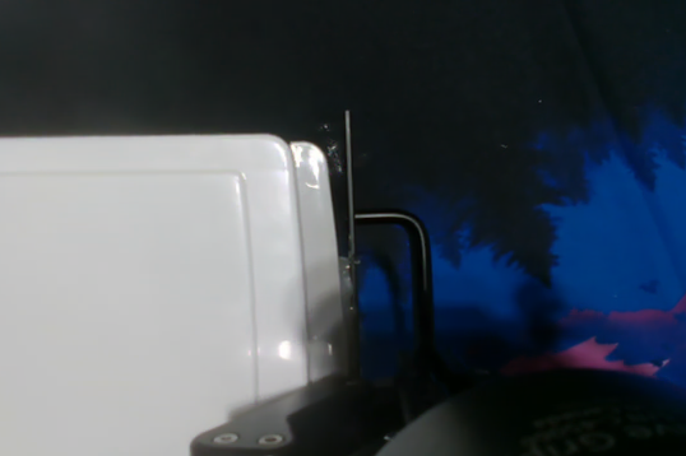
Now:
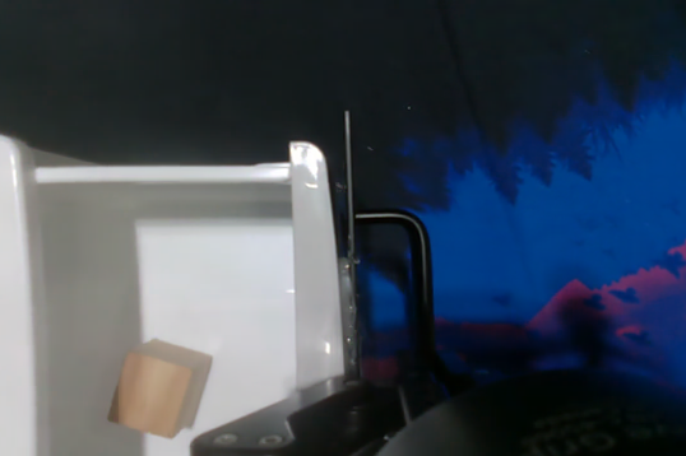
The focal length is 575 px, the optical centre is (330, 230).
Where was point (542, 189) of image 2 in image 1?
[679, 173]
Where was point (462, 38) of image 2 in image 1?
[588, 28]
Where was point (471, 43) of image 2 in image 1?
[598, 33]
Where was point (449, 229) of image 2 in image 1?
[590, 220]
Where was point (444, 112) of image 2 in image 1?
[576, 103]
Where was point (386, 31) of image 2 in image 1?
[513, 26]
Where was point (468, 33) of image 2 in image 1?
[594, 23]
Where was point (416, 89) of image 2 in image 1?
[546, 82]
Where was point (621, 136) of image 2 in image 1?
out of view
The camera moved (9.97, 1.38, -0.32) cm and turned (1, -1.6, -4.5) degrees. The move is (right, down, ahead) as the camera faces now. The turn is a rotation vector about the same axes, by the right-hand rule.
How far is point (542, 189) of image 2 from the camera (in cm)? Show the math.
Same point in image 1: (679, 173)
Lens distortion: small
Without the rotation = (679, 173) rotated by (-1, 1.6, 4.5) degrees = (704, 211)
Shift in x = 704 - 542 = 162 px
Pixels from centre = 704 - 330 = 374 px
Depth = (focal length × move right - pixels from centre × move ahead) / shift = (575 × 9.97 - 374 × (-0.32)) / 162 = (5732.75 - (-119.68)) / 162 = 5852.43 / 162 = 36.1 cm
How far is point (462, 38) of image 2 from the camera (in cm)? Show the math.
Same point in image 1: (588, 28)
Lens distortion: small
Without the rotation = (588, 28) rotated by (-1, 1.6, 4.5) degrees = (621, 58)
Shift in x = 621 - 462 = 159 px
Pixels from centre = 621 - 330 = 291 px
Depth = (focal length × move right - pixels from centre × move ahead) / shift = (575 × 9.97 - 291 × (-0.32)) / 159 = (5732.75 - (-93.12)) / 159 = 5825.87 / 159 = 36.6 cm
